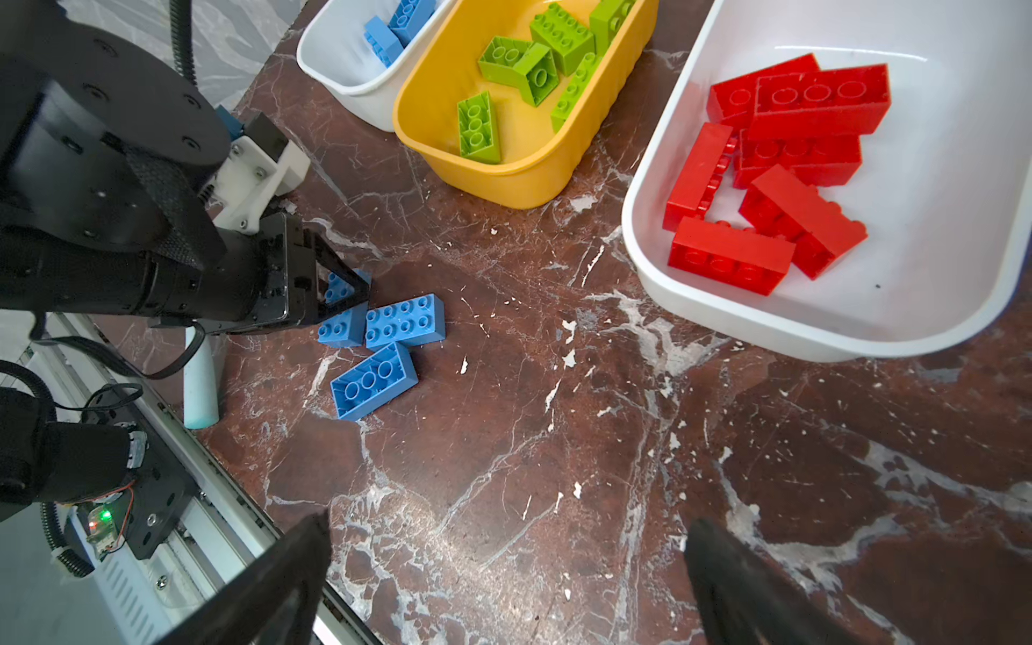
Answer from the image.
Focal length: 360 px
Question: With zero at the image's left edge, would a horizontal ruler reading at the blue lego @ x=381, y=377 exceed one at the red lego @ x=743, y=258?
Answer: no

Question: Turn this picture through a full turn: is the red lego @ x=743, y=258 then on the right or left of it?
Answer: right

